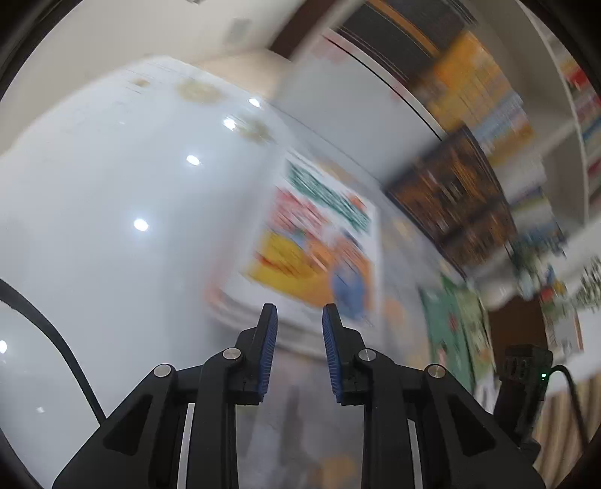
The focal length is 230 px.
pixel (x=216, y=123) z distance from camera: 266 millimeters
closer one (pixel (x=300, y=378), pixel (x=173, y=100)): pixel (x=300, y=378)
camera distance difference pixel (x=455, y=267) vs pixel (x=274, y=278): 354 millimeters
far object pixel (x=316, y=402) vs pixel (x=297, y=134): pixel (x=297, y=134)
pixel (x=300, y=378) ↔ pixel (x=274, y=278) distance: 88 millimeters
